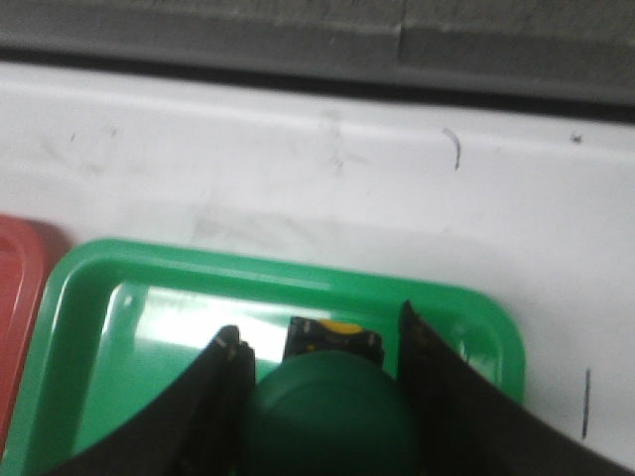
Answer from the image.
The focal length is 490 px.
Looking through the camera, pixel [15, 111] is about 0.334 m away.
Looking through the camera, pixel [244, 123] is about 0.318 m away.
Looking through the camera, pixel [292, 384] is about 0.093 m away.
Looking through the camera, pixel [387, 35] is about 0.227 m away.
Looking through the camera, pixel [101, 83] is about 0.332 m away.
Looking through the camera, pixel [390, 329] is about 0.273 m away.
